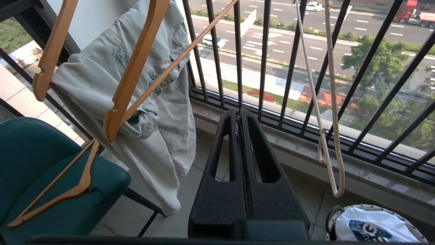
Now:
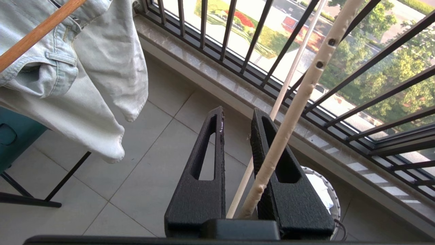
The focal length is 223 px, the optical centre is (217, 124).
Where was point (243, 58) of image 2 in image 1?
[279, 114]
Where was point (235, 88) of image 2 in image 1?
[277, 141]
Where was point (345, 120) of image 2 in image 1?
[394, 151]
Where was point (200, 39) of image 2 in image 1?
[238, 106]
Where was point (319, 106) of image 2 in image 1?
[362, 142]
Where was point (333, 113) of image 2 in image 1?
[379, 146]
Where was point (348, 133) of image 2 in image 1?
[405, 164]
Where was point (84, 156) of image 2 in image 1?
[144, 227]
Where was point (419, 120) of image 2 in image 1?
out of view
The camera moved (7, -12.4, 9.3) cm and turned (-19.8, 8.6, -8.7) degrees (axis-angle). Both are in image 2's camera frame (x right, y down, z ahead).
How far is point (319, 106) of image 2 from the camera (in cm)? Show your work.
In image 1: (362, 142)
Lens distortion: small
With the camera's turn undone = (362, 142) rotated by (19.8, -8.6, 8.7) degrees = (322, 84)
Parallax in y = 84 - 106 = -22 px
Pixels from centre = 84 - 124 = -40 px
Depth = (focal length * move down - pixels from centre * move ahead) / parallax = (223 * (-12.4) - (-40) * 9.3) / (-22) = (-2765.2 - (-372)) / (-22) = -2393.2 / (-22) = 108.8 cm
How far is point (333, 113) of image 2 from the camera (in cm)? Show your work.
In image 1: (379, 146)
Lens distortion: small
With the camera's turn undone = (379, 146) rotated by (19.8, -8.6, 8.7) degrees = (335, 90)
Parallax in y = 90 - 113 = -23 px
Pixels from centre = 90 - 124 = -34 px
Depth = (focal length * move down - pixels from centre * move ahead) / parallax = (223 * (-12.4) - (-34) * 9.3) / (-23) = (-2765.2 - (-316.2)) / (-23) = -2449 / (-23) = 106.5 cm
